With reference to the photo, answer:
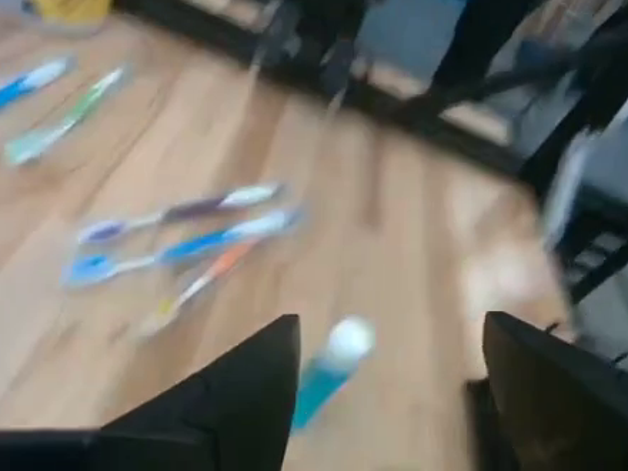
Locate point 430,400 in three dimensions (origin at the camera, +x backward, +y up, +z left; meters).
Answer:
(-0.347, -0.127, -0.090)

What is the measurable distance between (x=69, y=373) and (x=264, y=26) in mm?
559

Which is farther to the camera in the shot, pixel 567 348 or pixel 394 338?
pixel 394 338

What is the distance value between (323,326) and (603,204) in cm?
55.2

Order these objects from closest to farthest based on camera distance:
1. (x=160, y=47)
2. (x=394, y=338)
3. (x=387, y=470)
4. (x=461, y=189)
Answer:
(x=387, y=470), (x=394, y=338), (x=160, y=47), (x=461, y=189)

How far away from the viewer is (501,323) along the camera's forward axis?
94 millimetres

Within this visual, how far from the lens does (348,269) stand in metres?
0.41

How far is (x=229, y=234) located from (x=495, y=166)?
433 mm

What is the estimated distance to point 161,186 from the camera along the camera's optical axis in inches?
15.79

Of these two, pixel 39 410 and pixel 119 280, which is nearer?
pixel 39 410

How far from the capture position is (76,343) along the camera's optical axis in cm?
28.9

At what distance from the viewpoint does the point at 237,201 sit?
0.41m

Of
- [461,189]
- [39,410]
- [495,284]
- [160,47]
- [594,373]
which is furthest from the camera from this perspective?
[461,189]

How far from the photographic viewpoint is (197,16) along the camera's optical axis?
59.5 centimetres

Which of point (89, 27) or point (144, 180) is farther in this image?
point (89, 27)

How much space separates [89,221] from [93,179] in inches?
1.80

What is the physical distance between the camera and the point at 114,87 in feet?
1.53

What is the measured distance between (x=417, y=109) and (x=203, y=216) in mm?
344

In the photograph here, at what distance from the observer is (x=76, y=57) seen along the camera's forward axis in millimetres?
474

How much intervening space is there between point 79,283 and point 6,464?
30.6 cm

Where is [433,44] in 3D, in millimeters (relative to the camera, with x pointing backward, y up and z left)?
(-3320, 1393, -875)

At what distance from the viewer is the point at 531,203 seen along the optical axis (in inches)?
24.92

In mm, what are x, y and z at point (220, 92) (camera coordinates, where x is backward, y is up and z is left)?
(-530, 160, 103)
